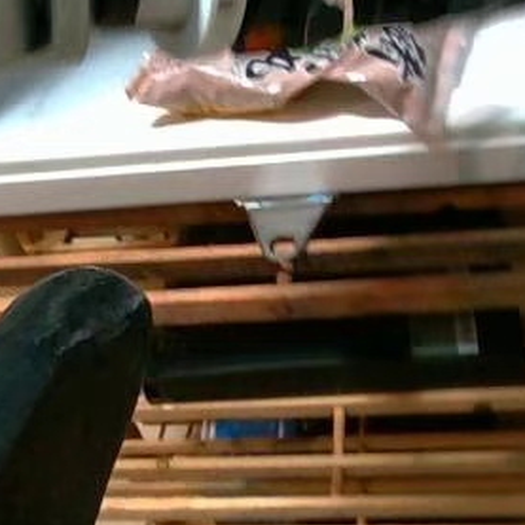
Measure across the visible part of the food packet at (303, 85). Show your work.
True size ~ 15.9 cm
Edge pixels: (129, 96), (457, 76)
Size in the image = sqrt((457 - 129)**2 + (96 - 76)**2) = 329 px
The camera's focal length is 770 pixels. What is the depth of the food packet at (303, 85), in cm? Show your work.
Depth = focal length * true size / size in the image = 770 * 15.9 / 329 = 37.2 cm
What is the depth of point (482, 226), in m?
0.387
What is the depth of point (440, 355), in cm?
49.1
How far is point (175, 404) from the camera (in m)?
0.521
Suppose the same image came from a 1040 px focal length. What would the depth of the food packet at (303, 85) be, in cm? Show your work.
Depth = focal length * true size / size in the image = 1040 * 15.9 / 329 = 50.3 cm
